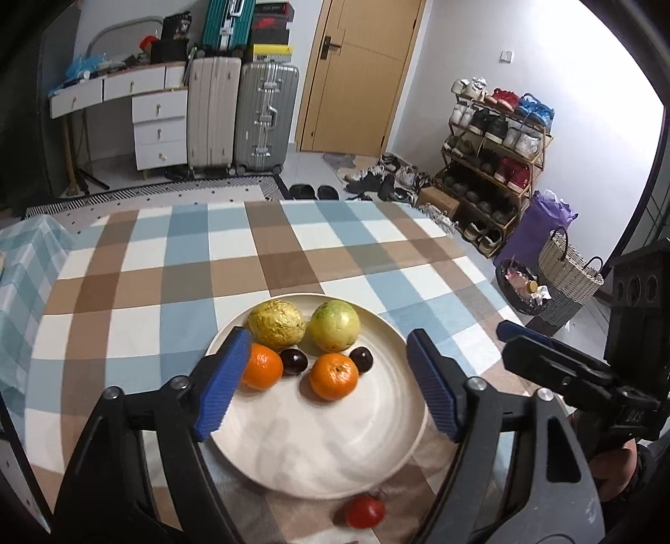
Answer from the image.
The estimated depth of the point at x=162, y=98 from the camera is 1007mm.
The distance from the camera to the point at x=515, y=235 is 1176mm.
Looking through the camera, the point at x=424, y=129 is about 1985mm away.
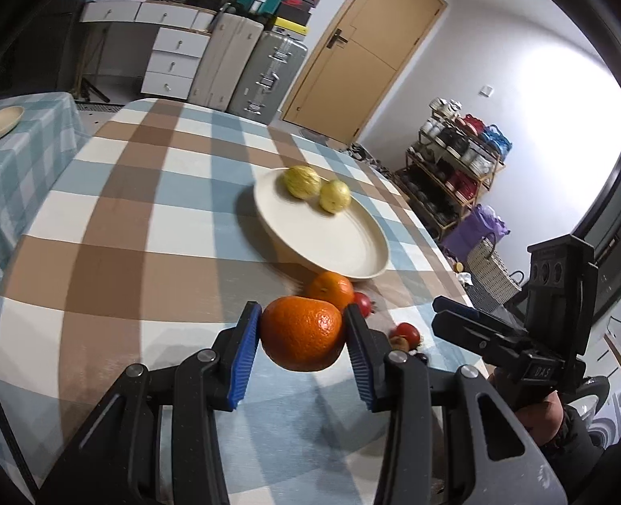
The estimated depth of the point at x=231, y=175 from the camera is 314mm.
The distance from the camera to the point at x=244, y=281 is 216mm.
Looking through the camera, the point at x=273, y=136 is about 484mm away.
